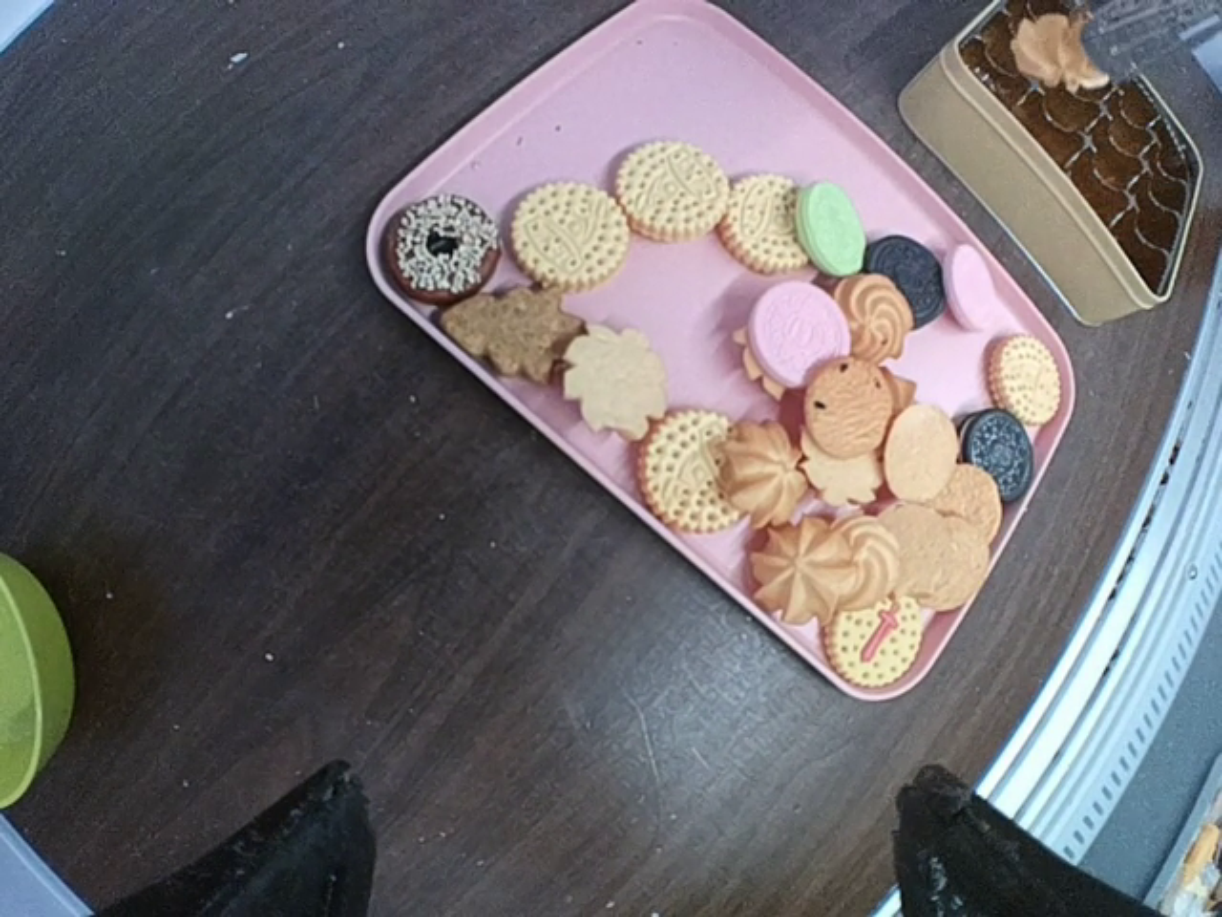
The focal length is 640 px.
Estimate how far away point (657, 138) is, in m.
0.263
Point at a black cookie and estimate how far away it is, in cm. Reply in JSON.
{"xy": [902, 258], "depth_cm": 26.9}
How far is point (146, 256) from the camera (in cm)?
22.0
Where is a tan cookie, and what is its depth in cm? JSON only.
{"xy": [569, 228], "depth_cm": 24.2}
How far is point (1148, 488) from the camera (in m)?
0.314
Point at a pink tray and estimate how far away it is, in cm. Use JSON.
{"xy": [669, 71], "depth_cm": 26.7}
